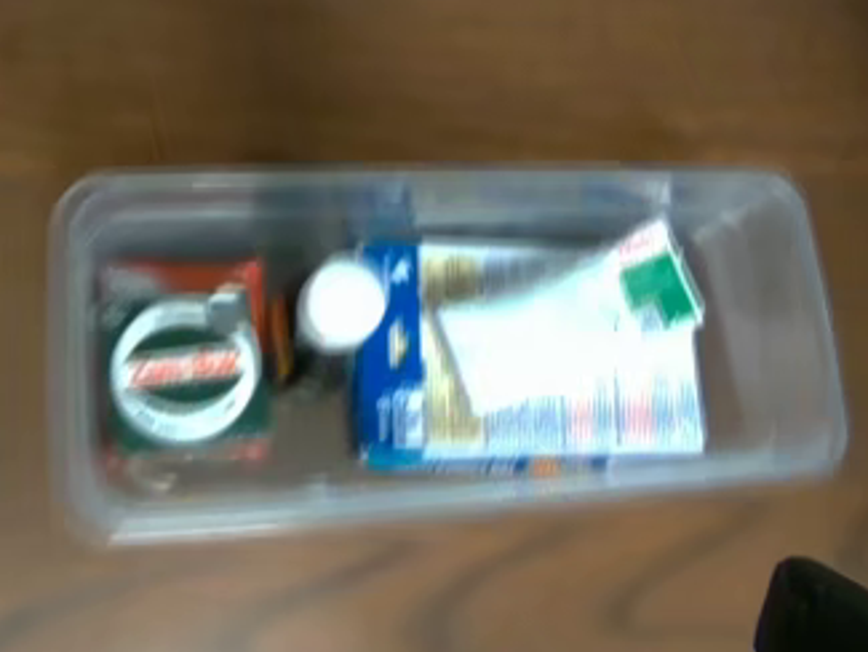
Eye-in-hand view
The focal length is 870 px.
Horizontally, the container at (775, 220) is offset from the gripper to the right.
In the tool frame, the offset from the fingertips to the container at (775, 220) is 20 cm to the right, 7 cm down and 30 cm forward.
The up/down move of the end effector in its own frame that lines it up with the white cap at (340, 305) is 7 cm down.
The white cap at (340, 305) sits 23 cm from the gripper's fingertips.
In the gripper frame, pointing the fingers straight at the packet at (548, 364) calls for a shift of 10 cm to the right and 12 cm down.
